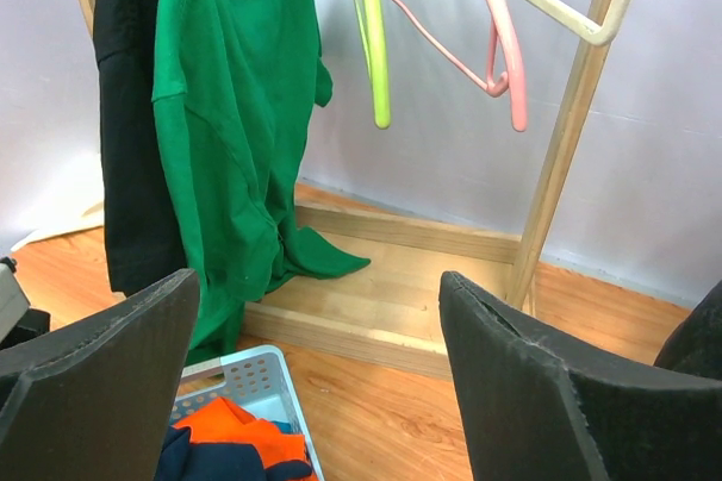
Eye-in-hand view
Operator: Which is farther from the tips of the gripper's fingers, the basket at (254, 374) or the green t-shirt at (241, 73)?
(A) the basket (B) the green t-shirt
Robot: A
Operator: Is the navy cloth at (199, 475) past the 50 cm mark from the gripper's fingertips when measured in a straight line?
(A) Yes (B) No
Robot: B
